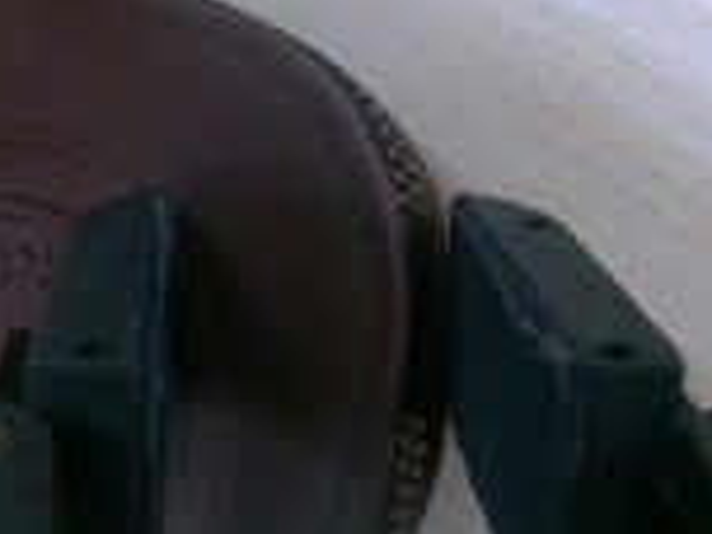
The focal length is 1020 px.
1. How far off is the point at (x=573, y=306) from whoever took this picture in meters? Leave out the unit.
0.084
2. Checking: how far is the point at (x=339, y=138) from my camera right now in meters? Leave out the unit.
0.095
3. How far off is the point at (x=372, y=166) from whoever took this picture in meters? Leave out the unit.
0.094
